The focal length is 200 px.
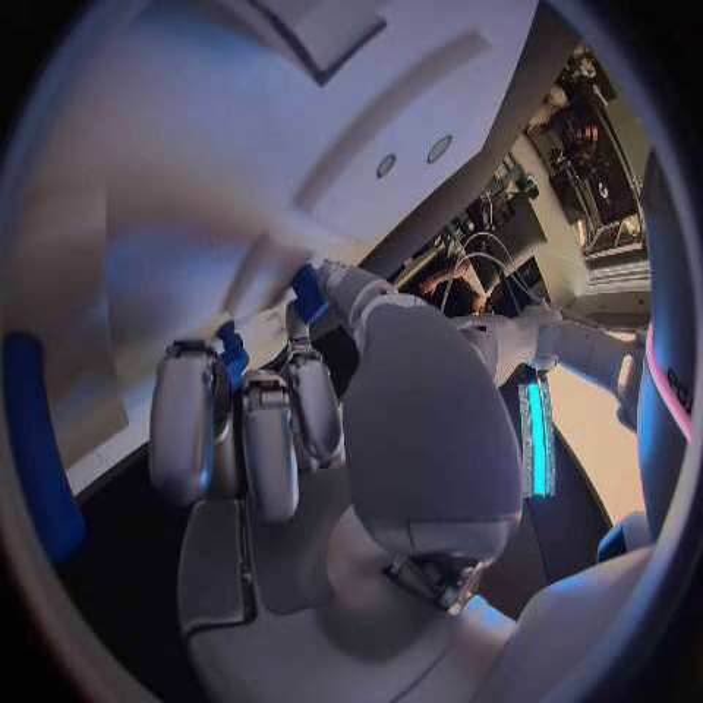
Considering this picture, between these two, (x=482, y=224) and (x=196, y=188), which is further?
(x=482, y=224)

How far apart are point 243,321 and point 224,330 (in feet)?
0.066

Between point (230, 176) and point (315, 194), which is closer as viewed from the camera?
point (230, 176)

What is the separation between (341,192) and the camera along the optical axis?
0.084m

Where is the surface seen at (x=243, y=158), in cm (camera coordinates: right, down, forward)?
(-3.2, -4.8, 4.5)

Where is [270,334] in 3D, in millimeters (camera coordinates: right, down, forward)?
(-85, -15, 212)

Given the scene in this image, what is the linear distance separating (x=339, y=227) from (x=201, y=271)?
0.080 m

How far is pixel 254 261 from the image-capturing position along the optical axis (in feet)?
0.286

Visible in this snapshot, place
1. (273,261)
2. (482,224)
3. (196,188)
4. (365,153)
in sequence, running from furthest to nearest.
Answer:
(482,224)
(273,261)
(365,153)
(196,188)

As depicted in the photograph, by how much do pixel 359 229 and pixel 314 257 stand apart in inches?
1.49

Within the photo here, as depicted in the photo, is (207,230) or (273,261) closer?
(207,230)

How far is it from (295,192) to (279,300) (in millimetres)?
77

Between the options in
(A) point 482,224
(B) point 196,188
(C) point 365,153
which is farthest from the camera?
(A) point 482,224

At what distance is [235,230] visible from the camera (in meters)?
0.066

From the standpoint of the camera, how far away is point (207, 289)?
7.8 cm

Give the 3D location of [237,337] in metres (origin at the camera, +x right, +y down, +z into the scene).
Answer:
(-0.073, -0.008, 0.121)

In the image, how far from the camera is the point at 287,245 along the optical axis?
9.7cm

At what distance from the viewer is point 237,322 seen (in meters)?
0.130

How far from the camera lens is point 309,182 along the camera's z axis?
73mm

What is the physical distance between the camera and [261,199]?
0.210 feet

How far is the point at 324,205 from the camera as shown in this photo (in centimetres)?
8.5

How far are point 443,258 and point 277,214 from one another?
1.701m

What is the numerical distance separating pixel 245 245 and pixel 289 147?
1.58 inches
